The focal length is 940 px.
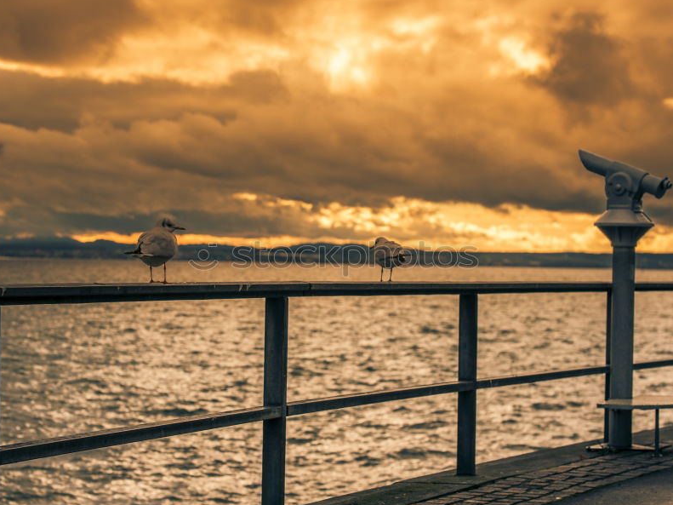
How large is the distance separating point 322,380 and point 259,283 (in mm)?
31902

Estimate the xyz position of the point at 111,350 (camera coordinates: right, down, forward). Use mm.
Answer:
(-13069, 5674, 54450)

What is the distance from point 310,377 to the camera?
36.5 m

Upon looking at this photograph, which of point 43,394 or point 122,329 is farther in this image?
point 122,329

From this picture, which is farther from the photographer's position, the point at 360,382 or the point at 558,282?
the point at 360,382

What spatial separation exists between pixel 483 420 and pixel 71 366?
24734 mm

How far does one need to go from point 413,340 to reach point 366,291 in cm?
5545

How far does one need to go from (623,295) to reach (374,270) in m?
2.20

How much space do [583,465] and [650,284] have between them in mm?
1771

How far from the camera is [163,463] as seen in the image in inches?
889

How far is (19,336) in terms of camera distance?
2631 inches

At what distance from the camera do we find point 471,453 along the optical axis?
229 inches

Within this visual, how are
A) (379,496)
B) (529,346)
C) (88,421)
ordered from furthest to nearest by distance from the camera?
(529,346) > (88,421) > (379,496)

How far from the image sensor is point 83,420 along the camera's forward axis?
29609mm

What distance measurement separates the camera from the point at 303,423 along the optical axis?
27.5m

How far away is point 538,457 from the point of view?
6607mm

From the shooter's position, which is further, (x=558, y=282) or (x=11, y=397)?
(x=11, y=397)

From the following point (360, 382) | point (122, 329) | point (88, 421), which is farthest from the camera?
point (122, 329)

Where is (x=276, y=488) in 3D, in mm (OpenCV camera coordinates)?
(-297, 1176, 4686)

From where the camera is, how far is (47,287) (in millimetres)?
3431

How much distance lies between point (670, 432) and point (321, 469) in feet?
45.7

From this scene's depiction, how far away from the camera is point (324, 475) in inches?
800

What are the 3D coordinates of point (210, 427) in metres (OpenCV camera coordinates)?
(-0.57, 0.79, 4.25)
